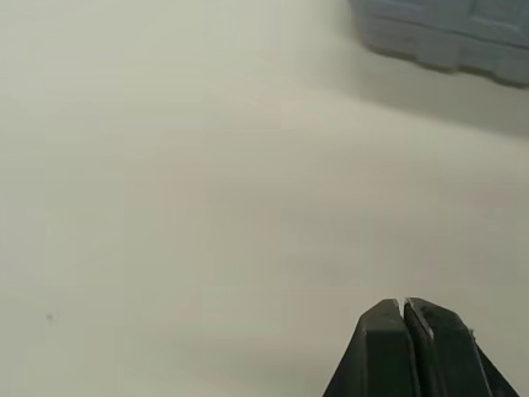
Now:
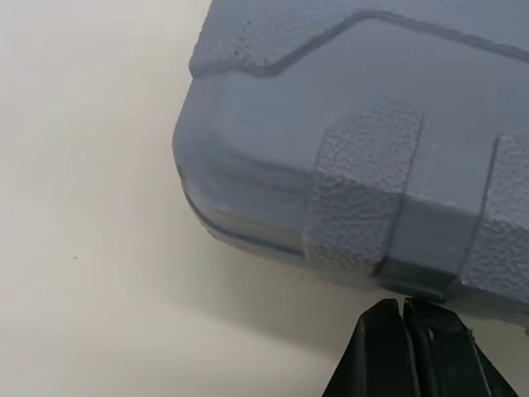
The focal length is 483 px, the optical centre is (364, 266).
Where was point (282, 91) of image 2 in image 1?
out of view
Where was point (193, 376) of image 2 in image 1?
[414, 142]
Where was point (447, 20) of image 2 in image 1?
out of view
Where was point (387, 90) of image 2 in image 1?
out of view
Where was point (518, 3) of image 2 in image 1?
out of view
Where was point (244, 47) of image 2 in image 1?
out of view
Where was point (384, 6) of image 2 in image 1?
out of view
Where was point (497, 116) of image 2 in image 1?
out of view
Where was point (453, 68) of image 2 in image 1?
out of view
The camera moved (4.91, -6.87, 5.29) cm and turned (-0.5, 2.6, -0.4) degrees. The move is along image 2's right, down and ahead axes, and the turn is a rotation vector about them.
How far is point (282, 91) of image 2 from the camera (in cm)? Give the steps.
Same point in image 1: out of view, so can't triangulate
Depth ≈ 6.9 cm
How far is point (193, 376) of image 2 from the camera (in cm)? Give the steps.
Same point in image 1: (414, 142)
Lens distortion: small
Without the rotation = (414, 142) rotated by (0.5, -2.6, 0.4) degrees = (393, 138)
Parallax in y = 138 − 376 = -238 px
Pixels from centre = 138 − 266 = -128 px
Depth = (focal length × move down − pixels from centre × move ahead) / parallax = (483 × (-6.87) − (-128) × 5.29) / (-238) = (-3318.21 − (-677.12)) / (-238) = -2641.09 / (-238) = 11.1 cm
